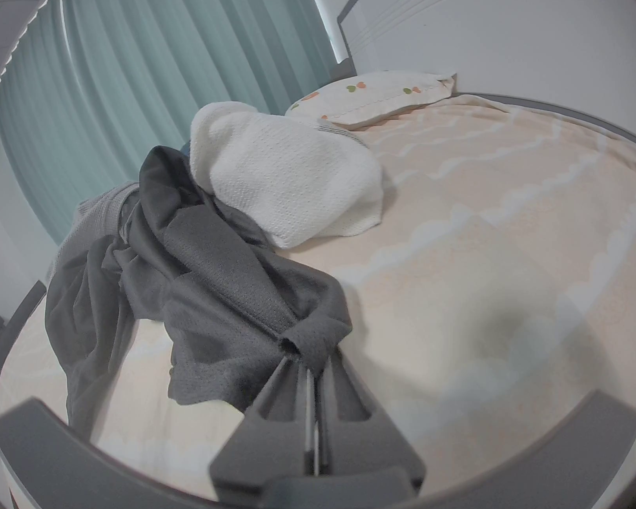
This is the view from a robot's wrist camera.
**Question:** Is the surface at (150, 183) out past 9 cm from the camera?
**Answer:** Yes

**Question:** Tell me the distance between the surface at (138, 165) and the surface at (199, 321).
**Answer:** 172.7 cm

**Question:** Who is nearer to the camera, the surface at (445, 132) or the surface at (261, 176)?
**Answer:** The surface at (261, 176)

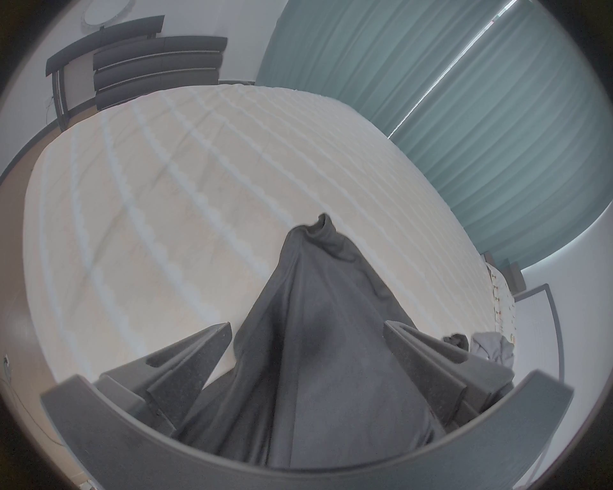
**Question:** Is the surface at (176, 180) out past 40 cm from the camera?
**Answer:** No

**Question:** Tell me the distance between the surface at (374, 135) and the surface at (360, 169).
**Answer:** 51.6 cm

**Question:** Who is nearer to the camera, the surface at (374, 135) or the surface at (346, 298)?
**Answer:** The surface at (346, 298)

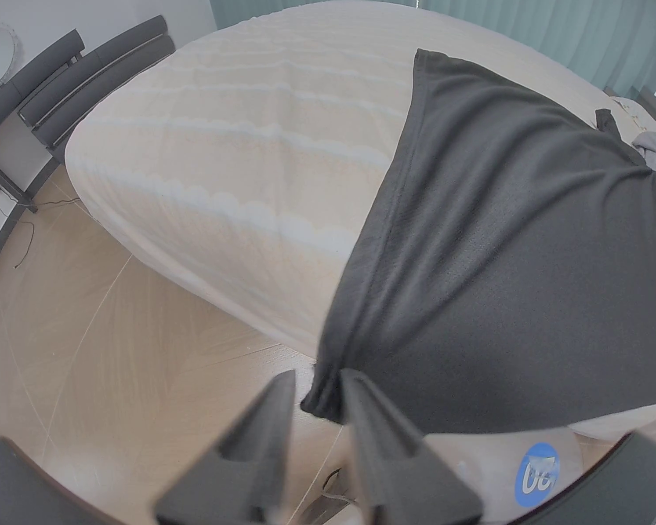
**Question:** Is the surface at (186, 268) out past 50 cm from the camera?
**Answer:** No

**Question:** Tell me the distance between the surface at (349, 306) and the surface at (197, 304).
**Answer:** 55.7 cm

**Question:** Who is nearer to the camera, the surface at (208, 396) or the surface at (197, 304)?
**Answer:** The surface at (208, 396)

